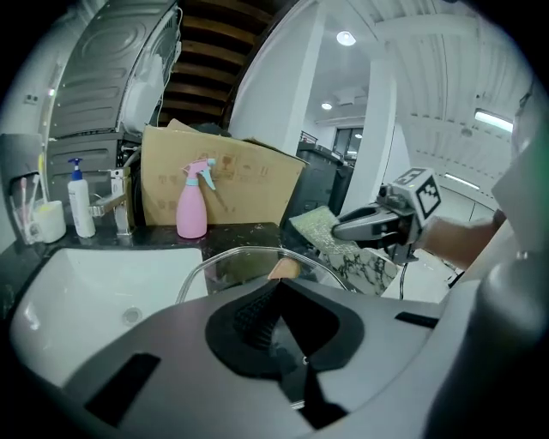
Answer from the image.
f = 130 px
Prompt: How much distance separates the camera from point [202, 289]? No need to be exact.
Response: 185mm

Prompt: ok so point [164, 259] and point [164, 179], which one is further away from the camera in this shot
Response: Point [164, 179]

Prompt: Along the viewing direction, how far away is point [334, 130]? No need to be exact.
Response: 5628mm

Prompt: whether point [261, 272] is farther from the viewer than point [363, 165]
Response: No

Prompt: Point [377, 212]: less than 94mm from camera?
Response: No

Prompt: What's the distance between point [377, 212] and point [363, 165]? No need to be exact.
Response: 1182mm

